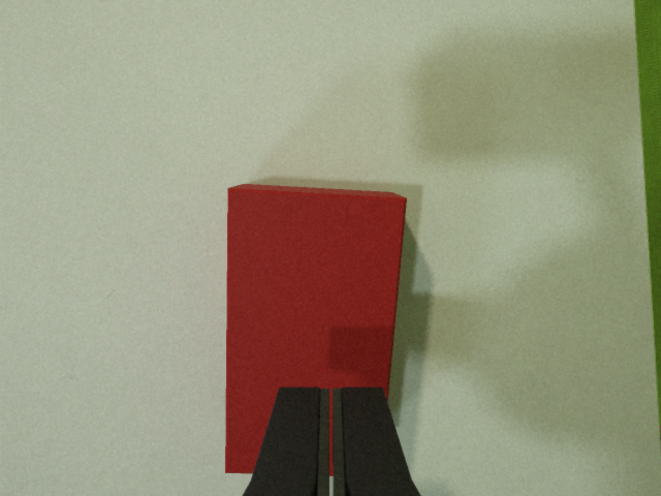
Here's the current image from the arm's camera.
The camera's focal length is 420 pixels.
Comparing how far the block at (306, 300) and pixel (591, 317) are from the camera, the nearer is the block at (306, 300).
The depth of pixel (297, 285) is 11.9 cm.
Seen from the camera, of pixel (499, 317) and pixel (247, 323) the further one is pixel (499, 317).
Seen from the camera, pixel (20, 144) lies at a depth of 13.4 cm.
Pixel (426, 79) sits 13.3 cm from the camera.
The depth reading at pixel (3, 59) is 12.9 cm.
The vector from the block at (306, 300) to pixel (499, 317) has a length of 7.5 cm.
